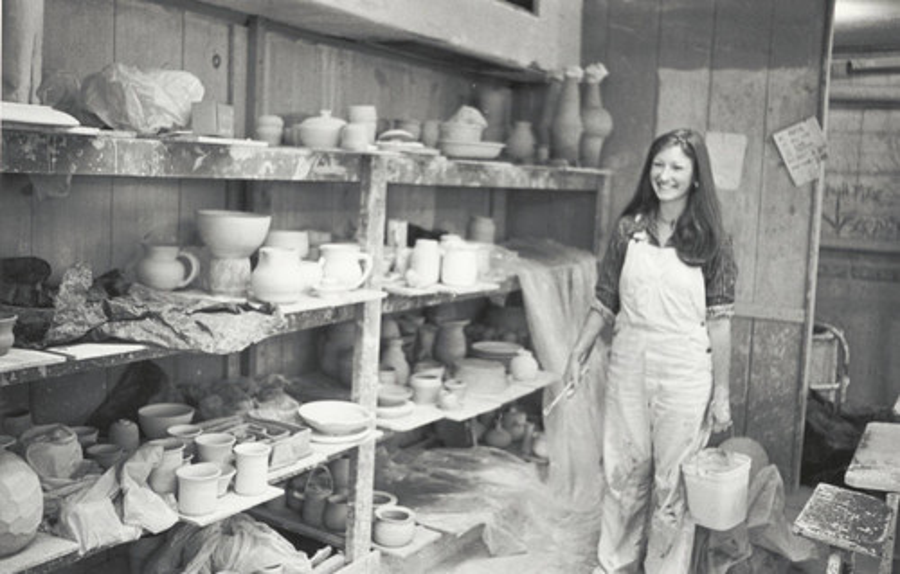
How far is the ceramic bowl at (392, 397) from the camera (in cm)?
321.5
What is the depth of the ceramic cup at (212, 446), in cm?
244.7
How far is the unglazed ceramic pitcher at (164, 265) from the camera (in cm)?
241.8
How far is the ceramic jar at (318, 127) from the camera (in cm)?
277.9
